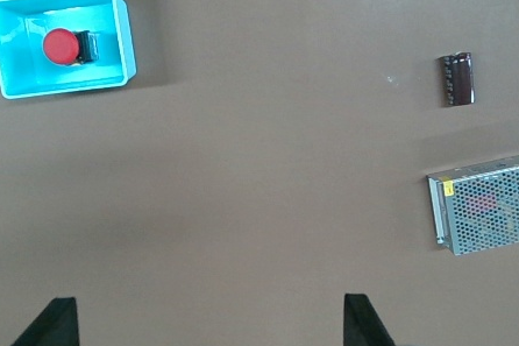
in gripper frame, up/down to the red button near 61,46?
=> Roughly 5.1 inches up.
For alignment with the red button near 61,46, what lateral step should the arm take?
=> 7.4 inches to the left or so.
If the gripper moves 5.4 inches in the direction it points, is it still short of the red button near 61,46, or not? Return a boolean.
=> true
